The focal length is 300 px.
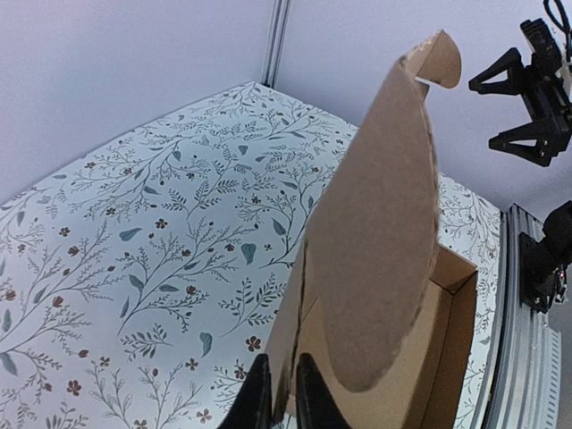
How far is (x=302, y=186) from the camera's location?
0.494 meters

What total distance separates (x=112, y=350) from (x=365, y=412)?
26.9 cm

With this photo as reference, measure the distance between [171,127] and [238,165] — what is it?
176 millimetres

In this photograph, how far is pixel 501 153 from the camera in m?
0.570

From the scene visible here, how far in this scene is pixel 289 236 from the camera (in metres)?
0.413

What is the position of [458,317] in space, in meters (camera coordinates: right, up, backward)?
(0.224, -0.138, -0.331)

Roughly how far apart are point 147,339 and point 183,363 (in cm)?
4.6

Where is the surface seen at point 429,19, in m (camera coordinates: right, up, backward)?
(0.312, 0.408, -0.512)

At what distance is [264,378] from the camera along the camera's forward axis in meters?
0.076

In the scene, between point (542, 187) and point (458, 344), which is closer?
point (458, 344)

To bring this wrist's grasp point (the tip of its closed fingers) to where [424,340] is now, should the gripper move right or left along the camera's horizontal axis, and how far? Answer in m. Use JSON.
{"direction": "right", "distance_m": 0.175}

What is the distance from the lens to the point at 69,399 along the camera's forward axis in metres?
0.209

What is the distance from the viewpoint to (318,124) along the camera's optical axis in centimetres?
65.5

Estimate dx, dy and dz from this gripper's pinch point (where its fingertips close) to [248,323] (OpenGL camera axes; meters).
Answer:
(-0.039, -0.071, -0.222)

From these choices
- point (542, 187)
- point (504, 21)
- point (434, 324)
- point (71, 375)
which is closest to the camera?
point (71, 375)

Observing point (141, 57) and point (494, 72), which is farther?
point (141, 57)

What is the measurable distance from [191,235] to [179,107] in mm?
358

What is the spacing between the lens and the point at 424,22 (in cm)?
52.3

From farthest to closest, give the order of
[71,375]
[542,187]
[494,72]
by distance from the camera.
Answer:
[542,187], [494,72], [71,375]

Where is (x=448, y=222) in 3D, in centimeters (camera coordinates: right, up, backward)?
(29.9, -2.4, -49.8)

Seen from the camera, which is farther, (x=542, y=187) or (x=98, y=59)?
(x=542, y=187)

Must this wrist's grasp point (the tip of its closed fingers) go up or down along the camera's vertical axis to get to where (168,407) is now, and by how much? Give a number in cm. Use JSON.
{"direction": "down", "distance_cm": 13.4}

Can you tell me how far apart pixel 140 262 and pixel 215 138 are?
28.9cm

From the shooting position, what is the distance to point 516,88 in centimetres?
27.7

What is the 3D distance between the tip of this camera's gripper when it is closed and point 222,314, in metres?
0.242

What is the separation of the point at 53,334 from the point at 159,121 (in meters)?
0.442

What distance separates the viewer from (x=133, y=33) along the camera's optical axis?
41.3 cm
